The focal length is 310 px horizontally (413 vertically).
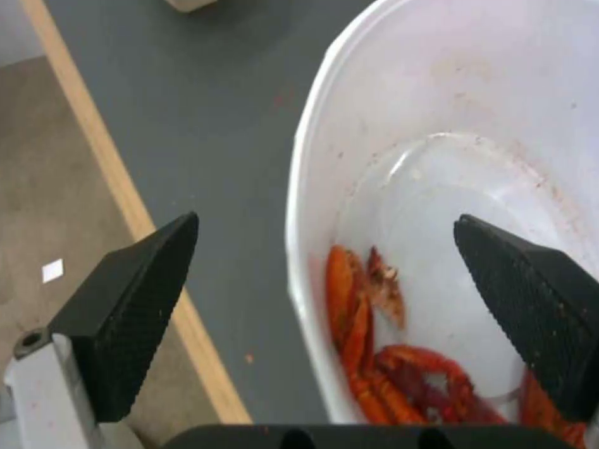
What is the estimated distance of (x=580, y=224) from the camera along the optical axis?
20.8cm

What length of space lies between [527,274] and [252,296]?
157 mm

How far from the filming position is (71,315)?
72mm

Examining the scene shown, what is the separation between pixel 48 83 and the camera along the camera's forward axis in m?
1.23

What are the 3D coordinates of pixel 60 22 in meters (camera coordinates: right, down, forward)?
(-0.221, -0.140, 0.280)

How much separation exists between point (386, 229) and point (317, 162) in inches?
3.41

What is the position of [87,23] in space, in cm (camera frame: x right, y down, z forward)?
(-19.6, -14.0, 28.0)

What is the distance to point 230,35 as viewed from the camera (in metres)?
0.28

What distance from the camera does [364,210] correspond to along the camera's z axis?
0.732 feet

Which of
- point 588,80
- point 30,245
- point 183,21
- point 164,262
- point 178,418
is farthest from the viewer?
point 30,245

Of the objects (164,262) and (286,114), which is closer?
(164,262)

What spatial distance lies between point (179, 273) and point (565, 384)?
111 millimetres

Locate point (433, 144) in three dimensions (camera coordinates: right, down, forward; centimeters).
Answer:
(10.4, -4.7, 23.7)

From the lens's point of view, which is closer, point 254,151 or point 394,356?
point 394,356

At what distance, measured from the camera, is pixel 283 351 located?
19.6 centimetres

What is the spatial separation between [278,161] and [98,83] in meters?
0.17

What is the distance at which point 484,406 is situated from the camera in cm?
17.0

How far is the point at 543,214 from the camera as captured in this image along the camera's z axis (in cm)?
22.0

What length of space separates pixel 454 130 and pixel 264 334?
182 mm

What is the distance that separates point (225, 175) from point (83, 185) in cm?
113.3

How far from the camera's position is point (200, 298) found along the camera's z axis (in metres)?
0.21

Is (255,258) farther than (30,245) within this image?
No

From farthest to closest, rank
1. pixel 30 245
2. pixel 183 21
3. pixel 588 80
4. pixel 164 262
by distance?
pixel 30 245 → pixel 183 21 → pixel 588 80 → pixel 164 262
